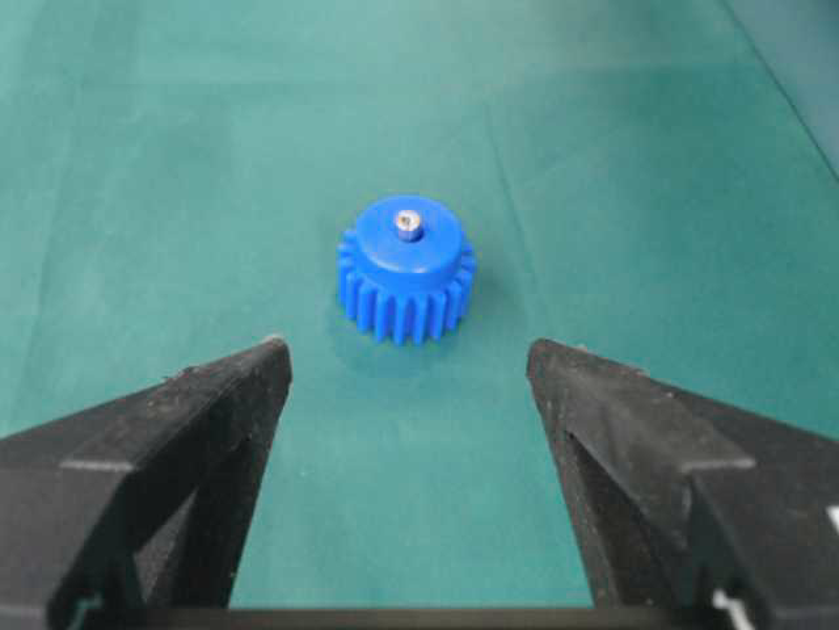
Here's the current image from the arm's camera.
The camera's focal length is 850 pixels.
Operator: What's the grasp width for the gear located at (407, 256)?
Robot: About 6.3 cm, judging by the image.
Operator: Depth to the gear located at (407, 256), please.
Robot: Its depth is about 37.4 cm.
